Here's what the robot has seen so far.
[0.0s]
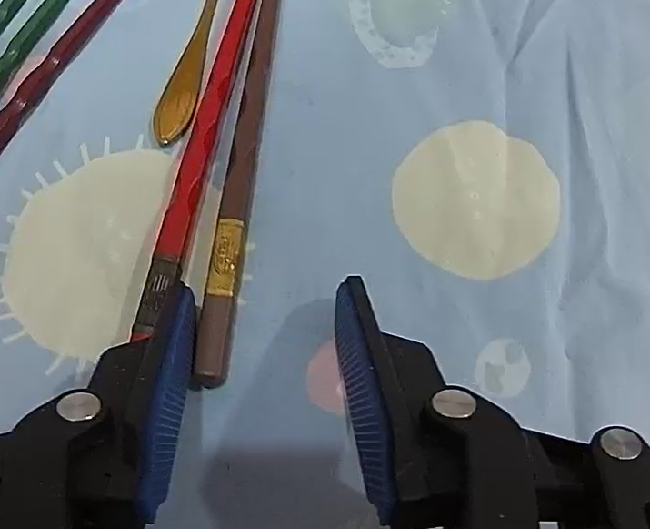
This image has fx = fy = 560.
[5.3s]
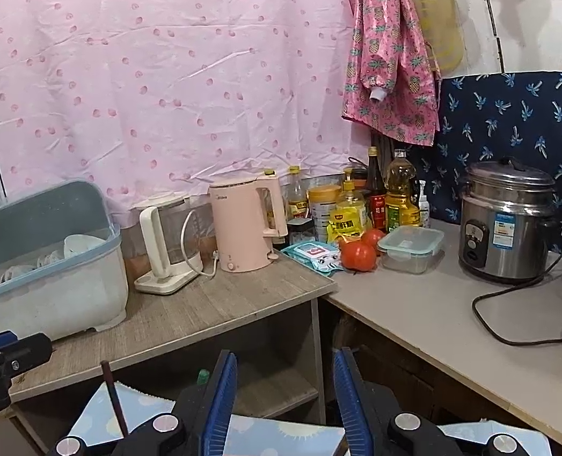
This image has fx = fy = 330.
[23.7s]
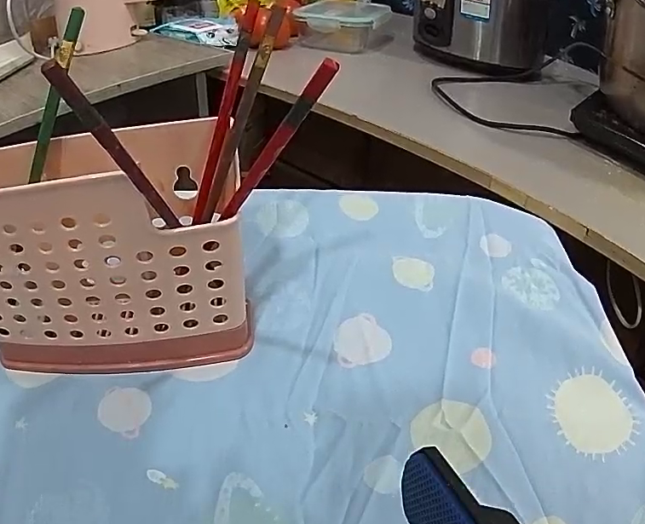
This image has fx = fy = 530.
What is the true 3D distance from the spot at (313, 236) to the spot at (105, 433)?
23.3 centimeters
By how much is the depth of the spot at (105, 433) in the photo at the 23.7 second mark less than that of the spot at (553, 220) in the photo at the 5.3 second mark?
26.7 centimeters
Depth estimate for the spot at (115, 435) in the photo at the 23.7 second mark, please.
29.0 centimeters
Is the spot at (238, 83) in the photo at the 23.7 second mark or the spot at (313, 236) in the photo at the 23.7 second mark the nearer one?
the spot at (238, 83) in the photo at the 23.7 second mark
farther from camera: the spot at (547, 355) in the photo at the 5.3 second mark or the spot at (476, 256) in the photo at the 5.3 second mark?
the spot at (476, 256) in the photo at the 5.3 second mark
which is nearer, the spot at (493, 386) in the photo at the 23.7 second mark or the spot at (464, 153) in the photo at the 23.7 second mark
the spot at (493, 386) in the photo at the 23.7 second mark
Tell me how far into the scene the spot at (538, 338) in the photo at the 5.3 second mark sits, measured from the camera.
44.8 centimeters
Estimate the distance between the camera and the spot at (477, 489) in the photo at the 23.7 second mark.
27.3 centimeters
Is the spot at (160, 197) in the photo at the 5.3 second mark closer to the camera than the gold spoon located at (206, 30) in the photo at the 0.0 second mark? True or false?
false
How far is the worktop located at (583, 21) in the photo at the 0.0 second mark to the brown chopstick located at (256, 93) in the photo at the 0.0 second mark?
12.1 centimeters
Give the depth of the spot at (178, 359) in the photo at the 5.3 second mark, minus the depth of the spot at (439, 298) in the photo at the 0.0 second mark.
84.6 centimeters
